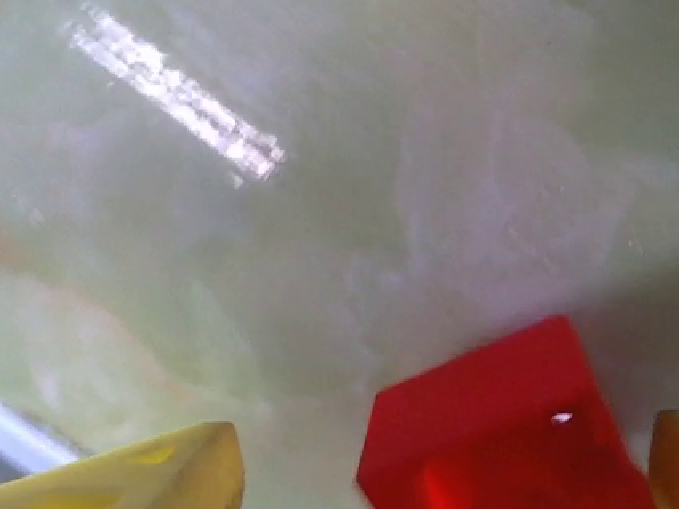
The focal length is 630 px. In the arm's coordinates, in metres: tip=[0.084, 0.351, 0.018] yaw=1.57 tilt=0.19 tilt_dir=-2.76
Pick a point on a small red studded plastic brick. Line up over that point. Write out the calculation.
Small red studded plastic brick: at (518, 498)
Spot straight below the gripper: (445, 446)
Offset right in the picture ≈ 0.010 m
Offset up in the picture ≈ 0.004 m
Picture right, in the arm's axes = (cos(yaw), sin(yaw)) = (cos(1.57), sin(1.57)) = (0.001, 1.000)
Picture up, in the arm's axes = (-sin(yaw), cos(yaw)) = (-1.000, 0.001)
Move = offset right * picture right + offset up * picture up = 0.010 * (0.001, 1.000) + 0.004 * (-1.000, 0.001) = (-0.004, 0.010) m
Target = tip + move = (0.084, 0.351) + (-0.004, 0.010) = (0.080, 0.361) m
Distance to move = sqrt((-0.004)^2 + 0.010^2) = 0.011 m
Already lined up (within 0.02 m)? 0.011 < 0.02, so yes
